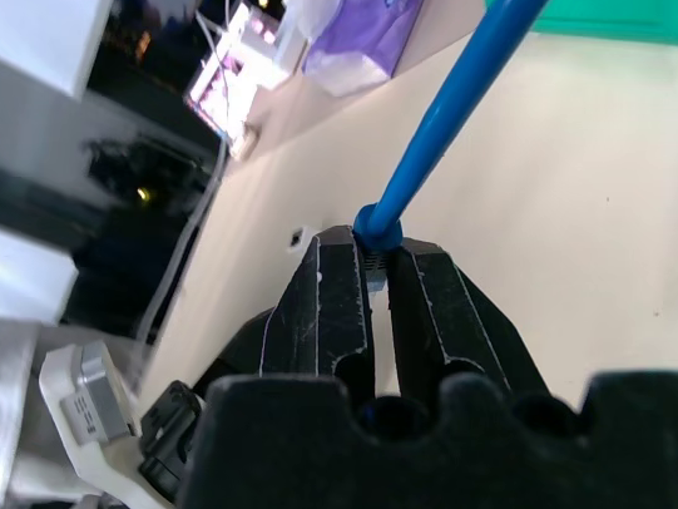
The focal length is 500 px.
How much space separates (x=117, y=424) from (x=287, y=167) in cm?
32.7

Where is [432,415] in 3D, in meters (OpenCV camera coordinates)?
(0.012, 0.020, 0.064)

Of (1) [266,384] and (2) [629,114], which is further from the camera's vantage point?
(2) [629,114]

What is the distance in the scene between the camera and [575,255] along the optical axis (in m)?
0.186

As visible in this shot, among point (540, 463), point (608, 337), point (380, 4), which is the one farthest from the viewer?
point (380, 4)

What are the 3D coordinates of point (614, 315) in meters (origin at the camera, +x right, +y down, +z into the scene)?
(0.092, 0.020, 0.166)

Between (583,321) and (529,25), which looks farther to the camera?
(583,321)

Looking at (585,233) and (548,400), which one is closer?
(548,400)

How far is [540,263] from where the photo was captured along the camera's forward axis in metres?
0.198

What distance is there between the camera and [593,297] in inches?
6.86

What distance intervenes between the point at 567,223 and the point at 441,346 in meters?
0.147

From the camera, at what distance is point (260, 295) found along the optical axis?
1.391 feet

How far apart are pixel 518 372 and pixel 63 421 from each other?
0.198 meters

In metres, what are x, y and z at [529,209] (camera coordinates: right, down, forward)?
(0.081, -0.019, 0.211)

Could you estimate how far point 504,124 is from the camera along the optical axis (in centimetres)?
24.2

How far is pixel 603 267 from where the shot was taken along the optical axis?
175 mm

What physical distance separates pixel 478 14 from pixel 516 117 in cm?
10.5

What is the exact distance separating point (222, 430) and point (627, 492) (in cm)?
4.2

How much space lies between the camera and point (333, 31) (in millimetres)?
370

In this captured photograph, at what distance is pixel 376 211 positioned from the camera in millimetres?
90

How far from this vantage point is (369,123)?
368 mm

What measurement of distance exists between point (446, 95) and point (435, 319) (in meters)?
0.032

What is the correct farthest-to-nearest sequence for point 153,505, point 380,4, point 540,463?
point 380,4 → point 153,505 → point 540,463
